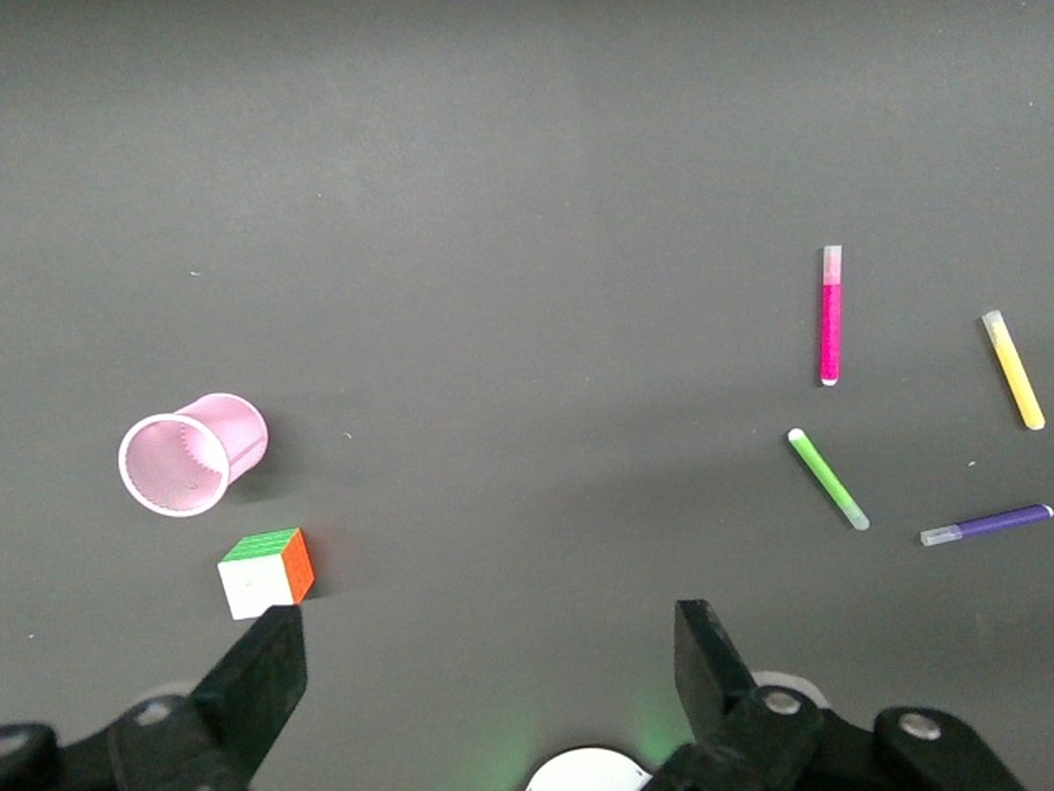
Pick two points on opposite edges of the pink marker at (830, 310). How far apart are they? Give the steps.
True size ≈ 13.0 cm
Edges: (830, 246), (830, 384)
Size in pixels = 384 - 246 = 138 px
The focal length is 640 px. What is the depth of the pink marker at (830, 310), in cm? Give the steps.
Depth = focal length · true size / size in pixels = 640 · 13.0 / 138 = 60.3 cm
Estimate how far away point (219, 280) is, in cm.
58.8
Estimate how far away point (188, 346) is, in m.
0.601
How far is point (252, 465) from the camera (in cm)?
60.4
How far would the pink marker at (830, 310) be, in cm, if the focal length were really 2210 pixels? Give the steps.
Depth = focal length · true size / size in pixels = 2210 · 13.0 / 138 = 208.2 cm
